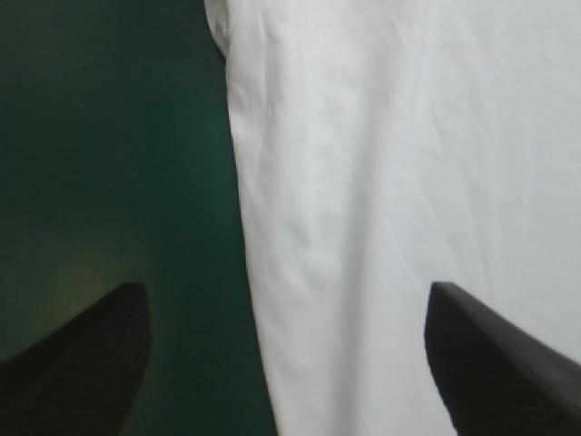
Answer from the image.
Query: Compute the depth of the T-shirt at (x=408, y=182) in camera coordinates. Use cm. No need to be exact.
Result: 24
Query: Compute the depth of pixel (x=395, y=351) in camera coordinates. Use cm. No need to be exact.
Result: 23
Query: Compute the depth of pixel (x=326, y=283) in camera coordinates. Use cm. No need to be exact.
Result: 23
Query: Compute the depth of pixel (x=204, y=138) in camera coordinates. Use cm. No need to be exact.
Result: 24
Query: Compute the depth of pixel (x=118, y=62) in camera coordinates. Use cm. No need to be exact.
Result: 24
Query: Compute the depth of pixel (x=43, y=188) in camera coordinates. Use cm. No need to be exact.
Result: 23
